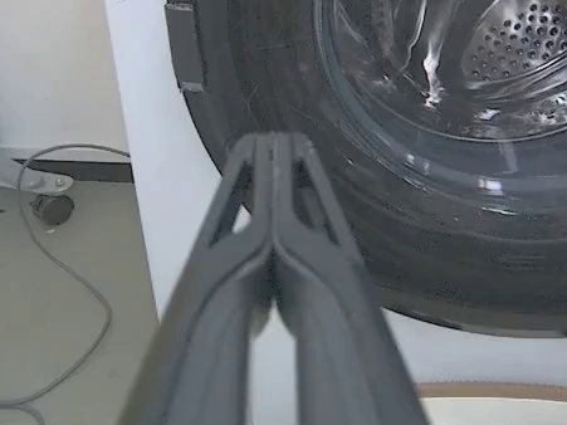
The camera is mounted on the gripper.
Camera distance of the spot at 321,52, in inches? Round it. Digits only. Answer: 18
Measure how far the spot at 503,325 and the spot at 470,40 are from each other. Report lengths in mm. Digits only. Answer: 223
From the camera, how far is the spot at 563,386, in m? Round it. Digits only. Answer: 0.57
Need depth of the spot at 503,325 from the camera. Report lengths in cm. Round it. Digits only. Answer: 50
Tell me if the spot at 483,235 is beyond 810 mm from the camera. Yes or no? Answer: no
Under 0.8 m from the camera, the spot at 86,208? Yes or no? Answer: no
